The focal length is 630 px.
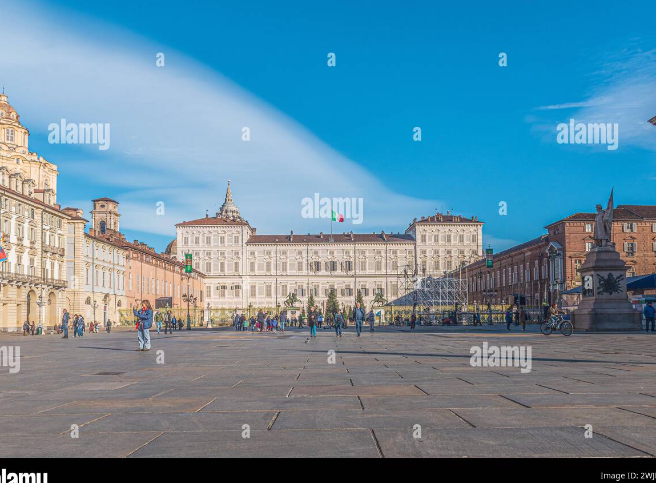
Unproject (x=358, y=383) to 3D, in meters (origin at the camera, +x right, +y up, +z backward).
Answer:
(0.46, -2.14, -9.51)

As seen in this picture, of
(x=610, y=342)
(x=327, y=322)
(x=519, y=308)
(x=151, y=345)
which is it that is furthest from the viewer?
(x=327, y=322)

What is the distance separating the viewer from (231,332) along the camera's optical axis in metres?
47.7

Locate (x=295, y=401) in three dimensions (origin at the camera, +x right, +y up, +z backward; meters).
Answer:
(-0.39, -1.91, -7.51)

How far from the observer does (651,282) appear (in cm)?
3908

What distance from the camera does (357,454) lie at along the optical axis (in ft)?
14.8

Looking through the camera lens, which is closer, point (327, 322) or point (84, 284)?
point (84, 284)

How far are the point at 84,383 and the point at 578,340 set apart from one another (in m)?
17.0

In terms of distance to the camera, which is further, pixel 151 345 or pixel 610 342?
pixel 151 345

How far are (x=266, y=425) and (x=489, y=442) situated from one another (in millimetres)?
2056

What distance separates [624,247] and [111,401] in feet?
239

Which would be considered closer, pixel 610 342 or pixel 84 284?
pixel 610 342

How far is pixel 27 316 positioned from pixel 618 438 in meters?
58.5

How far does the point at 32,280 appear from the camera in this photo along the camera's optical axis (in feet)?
181

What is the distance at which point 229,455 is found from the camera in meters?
4.58

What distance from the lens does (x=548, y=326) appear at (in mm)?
27487

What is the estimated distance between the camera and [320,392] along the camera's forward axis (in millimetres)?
8403

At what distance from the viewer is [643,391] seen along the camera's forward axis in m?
7.89

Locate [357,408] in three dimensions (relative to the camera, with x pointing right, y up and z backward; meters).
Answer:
(0.32, -1.81, -6.80)

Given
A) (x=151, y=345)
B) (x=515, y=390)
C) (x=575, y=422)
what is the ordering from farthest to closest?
(x=151, y=345) > (x=515, y=390) > (x=575, y=422)

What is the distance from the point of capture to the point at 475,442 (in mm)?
4894

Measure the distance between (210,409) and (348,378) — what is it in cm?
379
